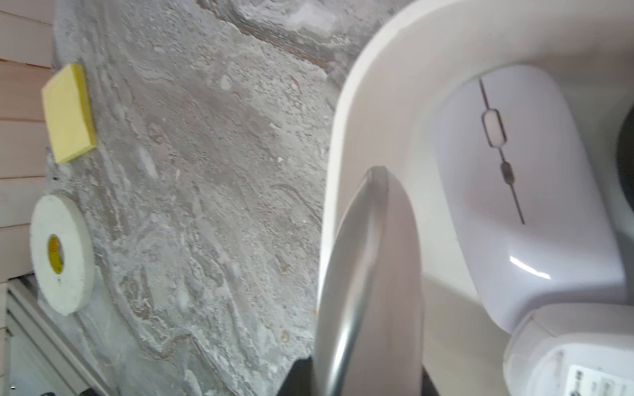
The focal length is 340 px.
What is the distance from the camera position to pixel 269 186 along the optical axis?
0.786ft

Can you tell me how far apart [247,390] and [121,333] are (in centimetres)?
16.9

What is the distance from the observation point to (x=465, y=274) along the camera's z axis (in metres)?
0.169

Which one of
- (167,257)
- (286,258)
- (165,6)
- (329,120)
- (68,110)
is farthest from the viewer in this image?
(68,110)

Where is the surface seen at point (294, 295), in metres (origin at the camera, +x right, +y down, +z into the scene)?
(-0.014, 0.061, 0.238)

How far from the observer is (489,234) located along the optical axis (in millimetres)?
134

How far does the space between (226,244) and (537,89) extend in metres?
0.224

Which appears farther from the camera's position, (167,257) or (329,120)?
(167,257)

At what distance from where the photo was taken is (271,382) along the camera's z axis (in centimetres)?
25.9

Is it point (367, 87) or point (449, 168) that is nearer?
point (367, 87)

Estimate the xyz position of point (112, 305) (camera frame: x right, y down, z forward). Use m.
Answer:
(-0.200, 0.098, 0.375)

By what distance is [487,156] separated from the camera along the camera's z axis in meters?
0.134

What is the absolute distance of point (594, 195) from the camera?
0.388 ft

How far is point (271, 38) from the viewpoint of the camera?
225mm

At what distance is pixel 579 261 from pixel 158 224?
12.06 inches

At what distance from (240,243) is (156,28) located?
17.8 centimetres

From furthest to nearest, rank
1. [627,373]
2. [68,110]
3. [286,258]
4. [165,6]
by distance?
[68,110], [165,6], [286,258], [627,373]

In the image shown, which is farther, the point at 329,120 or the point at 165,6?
the point at 165,6

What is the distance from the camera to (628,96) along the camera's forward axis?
0.397ft

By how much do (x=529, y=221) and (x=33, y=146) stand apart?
56.1 centimetres

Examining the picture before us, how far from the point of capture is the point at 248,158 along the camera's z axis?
24.8 cm

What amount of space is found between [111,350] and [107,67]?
0.262 meters

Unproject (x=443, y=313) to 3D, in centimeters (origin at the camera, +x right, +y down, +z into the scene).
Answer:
(6.8, 5.7, 17.8)
